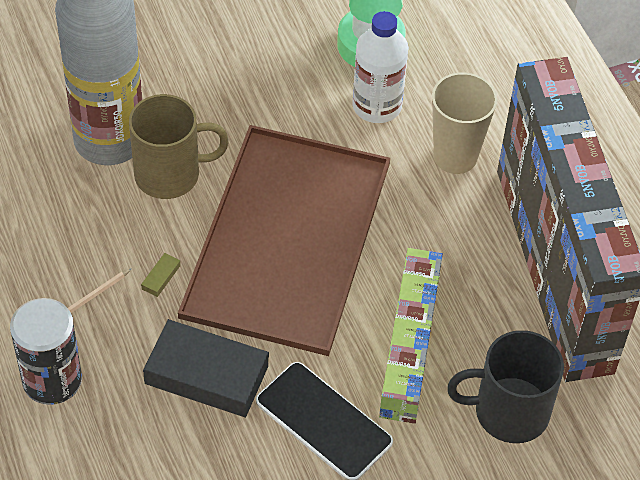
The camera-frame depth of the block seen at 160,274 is 1.98 m.
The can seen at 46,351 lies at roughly 1.80 m from the camera.
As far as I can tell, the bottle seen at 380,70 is 2.05 m from the camera.
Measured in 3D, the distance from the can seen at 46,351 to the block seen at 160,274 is 0.23 m.
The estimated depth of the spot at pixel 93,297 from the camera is 1.97 m.
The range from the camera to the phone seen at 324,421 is 1.88 m.
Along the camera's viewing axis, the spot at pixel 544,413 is 1.85 m out.
